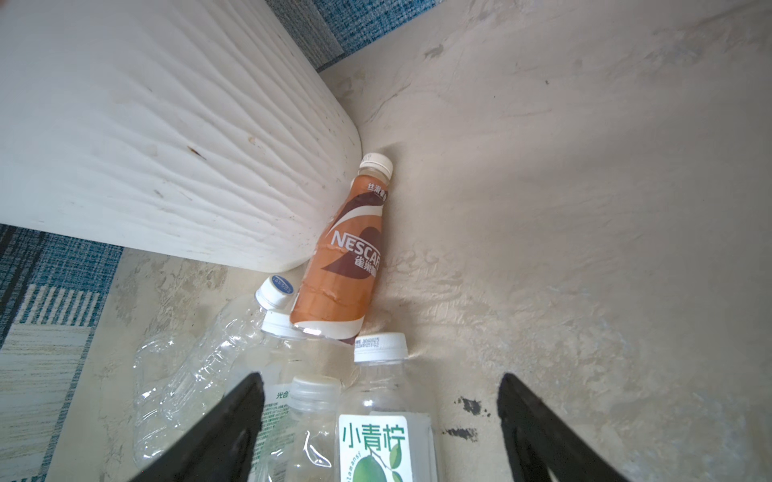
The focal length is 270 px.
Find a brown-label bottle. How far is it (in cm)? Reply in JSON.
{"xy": [336, 288], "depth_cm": 20.4}
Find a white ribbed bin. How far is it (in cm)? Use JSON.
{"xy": [181, 137], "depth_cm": 15.9}
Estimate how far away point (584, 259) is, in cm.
17.9
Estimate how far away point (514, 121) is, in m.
0.232
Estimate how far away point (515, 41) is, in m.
0.254
